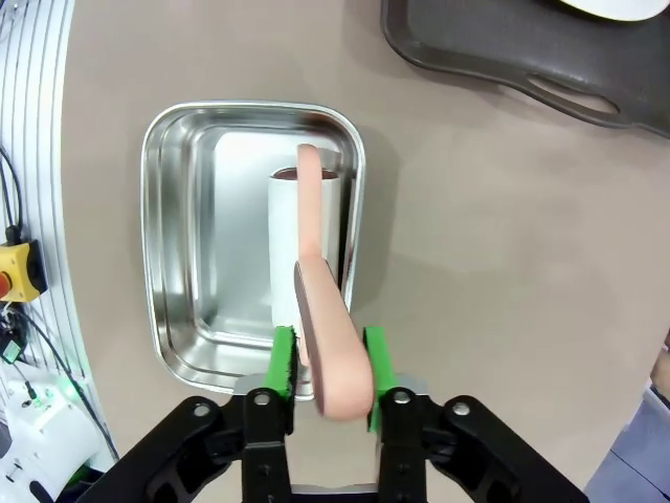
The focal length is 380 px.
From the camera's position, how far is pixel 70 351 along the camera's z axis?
0.48 meters

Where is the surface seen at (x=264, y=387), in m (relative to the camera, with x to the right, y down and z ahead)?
(-0.022, 0.040, 0.110)

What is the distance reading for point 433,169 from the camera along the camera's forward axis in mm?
250

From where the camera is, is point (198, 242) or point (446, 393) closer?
point (198, 242)

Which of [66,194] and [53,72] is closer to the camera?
[66,194]

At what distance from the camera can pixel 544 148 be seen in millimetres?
241

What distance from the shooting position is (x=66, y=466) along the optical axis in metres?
0.43

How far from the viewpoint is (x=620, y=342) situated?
29.0cm

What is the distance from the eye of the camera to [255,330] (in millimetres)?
287

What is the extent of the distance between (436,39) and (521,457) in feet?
0.78

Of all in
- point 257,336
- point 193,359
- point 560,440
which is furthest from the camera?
point 560,440

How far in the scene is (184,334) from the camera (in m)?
0.27

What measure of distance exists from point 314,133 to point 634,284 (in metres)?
0.31

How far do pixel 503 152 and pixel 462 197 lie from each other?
0.04 m

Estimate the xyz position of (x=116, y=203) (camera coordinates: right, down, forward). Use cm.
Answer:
(-17.1, -4.1, 26.1)

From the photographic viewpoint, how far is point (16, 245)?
390mm

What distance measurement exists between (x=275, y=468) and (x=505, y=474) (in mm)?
54

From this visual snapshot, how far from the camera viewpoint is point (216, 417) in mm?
92

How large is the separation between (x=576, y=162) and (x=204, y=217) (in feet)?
0.92

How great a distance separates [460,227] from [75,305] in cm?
33.4

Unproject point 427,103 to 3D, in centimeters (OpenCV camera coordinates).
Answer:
(6.1, -10.2, 23.6)

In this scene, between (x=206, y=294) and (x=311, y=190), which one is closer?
(x=311, y=190)

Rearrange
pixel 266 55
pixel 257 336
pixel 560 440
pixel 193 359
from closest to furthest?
pixel 266 55
pixel 193 359
pixel 257 336
pixel 560 440
